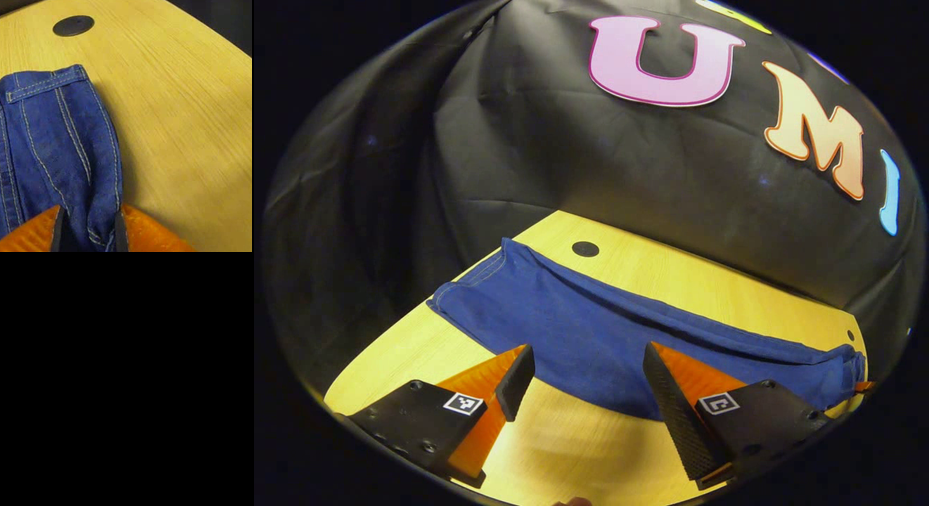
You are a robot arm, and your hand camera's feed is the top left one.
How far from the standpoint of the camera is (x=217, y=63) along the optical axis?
231 millimetres

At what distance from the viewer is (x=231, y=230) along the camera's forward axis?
0.14 m

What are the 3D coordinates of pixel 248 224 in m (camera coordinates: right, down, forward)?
(0.079, 0.071, 0.139)

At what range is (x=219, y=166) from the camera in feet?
0.55

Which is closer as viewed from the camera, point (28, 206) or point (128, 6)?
point (28, 206)

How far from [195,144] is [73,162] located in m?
0.09

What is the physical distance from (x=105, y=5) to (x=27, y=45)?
13.0cm

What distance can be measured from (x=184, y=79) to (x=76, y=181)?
14.0 centimetres

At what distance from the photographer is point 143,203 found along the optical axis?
0.15 meters

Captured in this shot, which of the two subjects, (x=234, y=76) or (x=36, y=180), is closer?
(x=36, y=180)

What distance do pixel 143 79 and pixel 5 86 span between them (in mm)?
118

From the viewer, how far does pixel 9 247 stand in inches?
3.39

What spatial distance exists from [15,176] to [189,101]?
14.5 centimetres

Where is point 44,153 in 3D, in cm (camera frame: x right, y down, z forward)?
(-4.8, 2.0, 15.0)

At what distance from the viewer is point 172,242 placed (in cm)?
9.9

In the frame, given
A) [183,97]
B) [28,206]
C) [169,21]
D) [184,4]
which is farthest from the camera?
[184,4]

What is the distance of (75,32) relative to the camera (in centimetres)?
28.2

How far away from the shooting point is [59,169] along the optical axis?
143 millimetres

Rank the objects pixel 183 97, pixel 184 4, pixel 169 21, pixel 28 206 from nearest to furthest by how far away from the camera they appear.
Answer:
pixel 28 206 < pixel 183 97 < pixel 169 21 < pixel 184 4

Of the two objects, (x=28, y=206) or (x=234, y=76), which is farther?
(x=234, y=76)

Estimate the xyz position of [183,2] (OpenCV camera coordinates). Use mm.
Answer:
(127, -280, 464)

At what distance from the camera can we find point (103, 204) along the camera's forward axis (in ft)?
0.44

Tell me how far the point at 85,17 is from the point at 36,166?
24.6 cm
